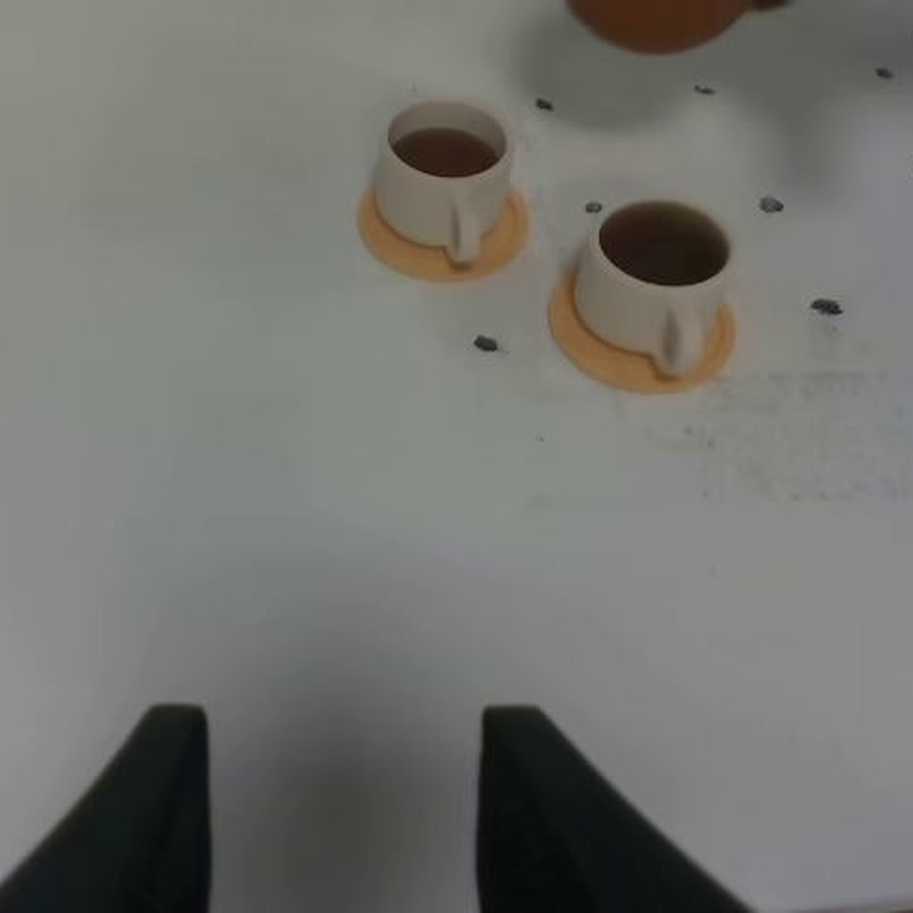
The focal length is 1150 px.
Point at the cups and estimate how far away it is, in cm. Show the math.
Pixel: (446, 170)
Edge pixels: (410, 240), (476, 108)
Size in the image = sqrt((476 - 410)^2 + (240 - 108)^2) = 148 px
True size ≈ 6.5 cm
Depth = focal length * true size / size in the image = 1150 * 6.5 / 148 = 50.5 cm
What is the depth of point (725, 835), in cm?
36.0
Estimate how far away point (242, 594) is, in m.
0.419
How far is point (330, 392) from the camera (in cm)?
48.0
